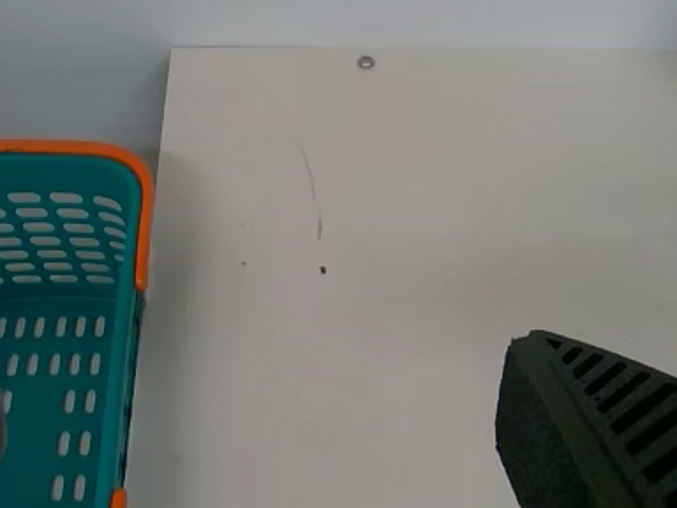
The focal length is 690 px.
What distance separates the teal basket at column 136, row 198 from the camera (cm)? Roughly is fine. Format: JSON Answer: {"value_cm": 45}
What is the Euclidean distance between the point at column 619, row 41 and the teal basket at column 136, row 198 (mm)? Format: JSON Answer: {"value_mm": 444}
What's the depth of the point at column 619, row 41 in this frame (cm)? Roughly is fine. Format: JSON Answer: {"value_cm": 63}
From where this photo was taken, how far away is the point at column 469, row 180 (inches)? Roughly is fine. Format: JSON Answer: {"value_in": 22}
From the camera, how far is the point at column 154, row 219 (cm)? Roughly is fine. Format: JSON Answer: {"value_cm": 52}
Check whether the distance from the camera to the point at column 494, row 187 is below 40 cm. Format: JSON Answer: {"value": false}
